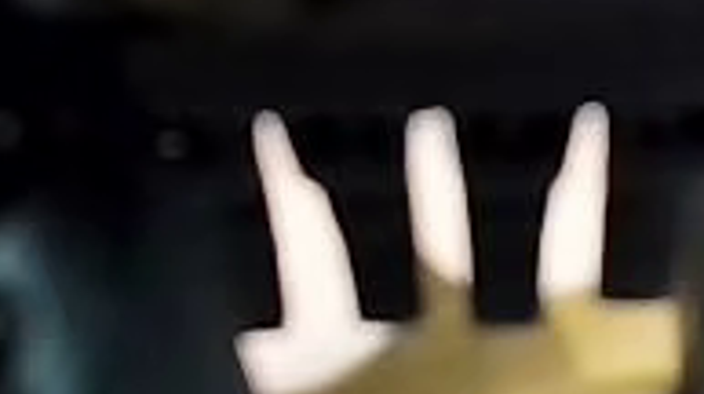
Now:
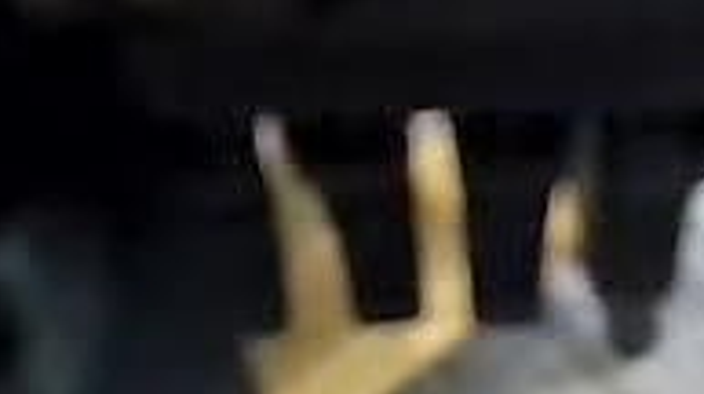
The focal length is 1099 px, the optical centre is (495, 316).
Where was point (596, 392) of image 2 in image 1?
out of view
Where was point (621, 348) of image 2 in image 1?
out of view
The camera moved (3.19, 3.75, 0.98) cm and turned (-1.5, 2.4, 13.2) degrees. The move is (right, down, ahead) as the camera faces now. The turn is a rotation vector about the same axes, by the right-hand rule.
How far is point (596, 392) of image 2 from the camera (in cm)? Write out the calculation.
Same point in image 1: out of view, so can't triangulate
Estimated depth ≈ 59.2 cm
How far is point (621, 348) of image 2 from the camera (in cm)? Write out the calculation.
Same point in image 1: out of view, so can't triangulate
Estimated depth ≈ 58.1 cm
